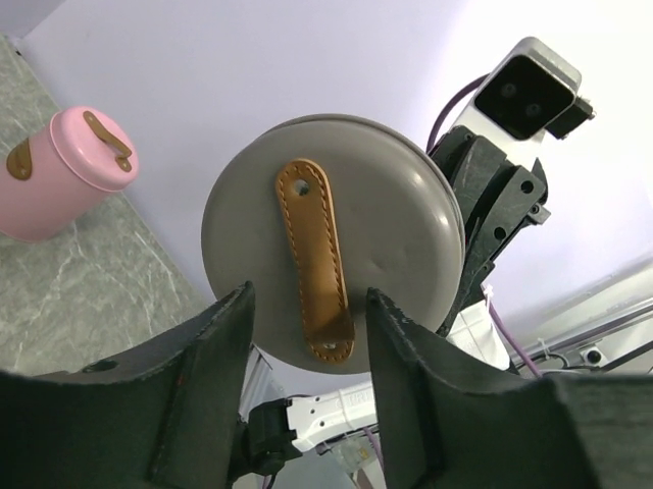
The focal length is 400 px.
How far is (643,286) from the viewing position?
0.790m

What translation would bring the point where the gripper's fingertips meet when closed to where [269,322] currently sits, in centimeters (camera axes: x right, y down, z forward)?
(-1.6, 1.2, 0.8)

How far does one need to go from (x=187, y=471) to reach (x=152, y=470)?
1.3 cm

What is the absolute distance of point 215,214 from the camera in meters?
0.147

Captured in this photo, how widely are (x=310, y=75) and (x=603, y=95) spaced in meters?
0.512

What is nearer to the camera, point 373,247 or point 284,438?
point 373,247

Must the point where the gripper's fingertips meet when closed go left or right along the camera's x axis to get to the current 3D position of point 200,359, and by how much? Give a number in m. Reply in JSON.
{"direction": "left", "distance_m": 0.021}

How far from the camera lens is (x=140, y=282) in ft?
2.176

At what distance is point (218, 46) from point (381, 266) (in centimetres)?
68.4

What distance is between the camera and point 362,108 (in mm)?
713

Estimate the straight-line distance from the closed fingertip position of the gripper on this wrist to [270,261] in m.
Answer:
0.019

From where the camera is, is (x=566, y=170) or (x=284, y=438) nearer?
(x=284, y=438)

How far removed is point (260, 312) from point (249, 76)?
65.1cm

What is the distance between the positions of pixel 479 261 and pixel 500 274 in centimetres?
66.4

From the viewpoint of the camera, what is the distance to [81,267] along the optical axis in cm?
56.8

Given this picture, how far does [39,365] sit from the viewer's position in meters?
0.446

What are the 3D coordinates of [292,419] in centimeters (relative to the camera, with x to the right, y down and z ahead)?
(-4.6, 24.2, 55.8)

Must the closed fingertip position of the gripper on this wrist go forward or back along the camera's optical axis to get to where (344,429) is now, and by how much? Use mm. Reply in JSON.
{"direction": "forward", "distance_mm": 400}

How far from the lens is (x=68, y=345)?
1.611 ft

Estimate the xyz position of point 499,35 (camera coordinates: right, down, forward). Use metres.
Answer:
(0.293, -0.357, 0.664)

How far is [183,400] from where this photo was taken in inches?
3.04

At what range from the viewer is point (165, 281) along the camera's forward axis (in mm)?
726

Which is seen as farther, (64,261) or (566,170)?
(566,170)

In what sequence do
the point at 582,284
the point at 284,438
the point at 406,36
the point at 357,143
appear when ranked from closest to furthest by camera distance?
the point at 357,143 → the point at 284,438 → the point at 406,36 → the point at 582,284

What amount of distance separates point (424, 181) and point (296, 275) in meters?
0.058

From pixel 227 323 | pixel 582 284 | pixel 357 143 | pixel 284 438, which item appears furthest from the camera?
pixel 582 284

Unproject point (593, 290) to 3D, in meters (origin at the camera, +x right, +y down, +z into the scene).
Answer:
(0.542, 0.089, 0.800)
